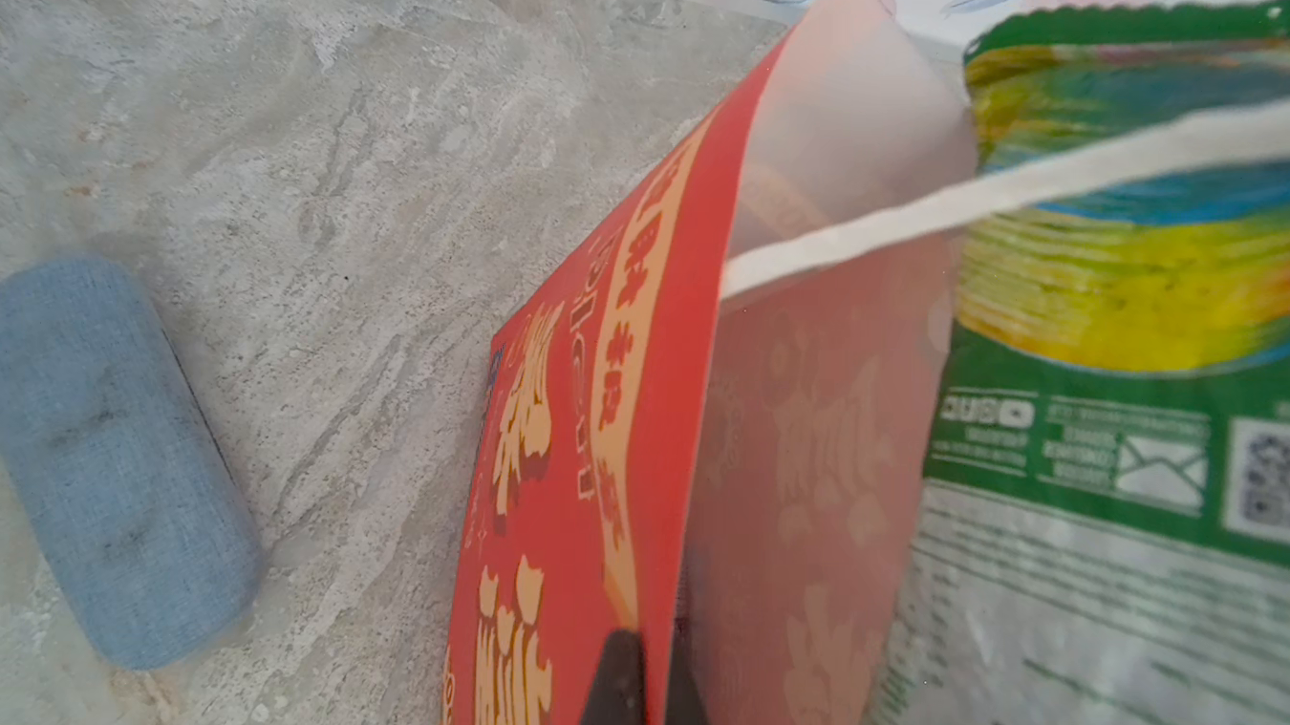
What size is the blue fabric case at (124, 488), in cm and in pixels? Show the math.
Real size ~ 15.7 cm
Edges: (23, 271), (198, 645)
Apparent size = sqrt((198 - 23)**2 + (645 - 271)**2) = 413 px
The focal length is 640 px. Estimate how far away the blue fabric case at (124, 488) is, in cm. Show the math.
Depth = focal length * real size / apparent size = 640 * 15.7 / 413 = 24.3 cm
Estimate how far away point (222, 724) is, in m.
0.257
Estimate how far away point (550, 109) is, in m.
0.422
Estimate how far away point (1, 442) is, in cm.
24.1
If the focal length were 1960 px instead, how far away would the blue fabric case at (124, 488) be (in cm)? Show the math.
Depth = focal length * real size / apparent size = 1960 * 15.7 / 413 = 74.5 cm
